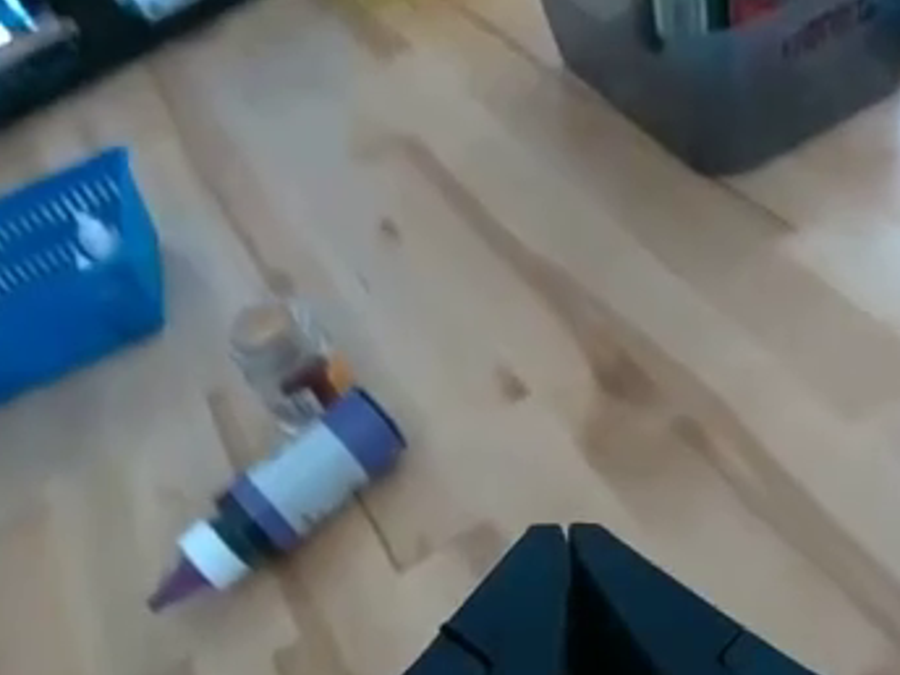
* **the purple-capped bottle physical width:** 4 cm.
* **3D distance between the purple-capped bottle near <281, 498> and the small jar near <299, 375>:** 6 cm.
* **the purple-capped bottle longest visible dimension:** 12 cm.
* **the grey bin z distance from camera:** 38 cm.
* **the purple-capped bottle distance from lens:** 33 cm.
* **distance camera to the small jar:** 36 cm.
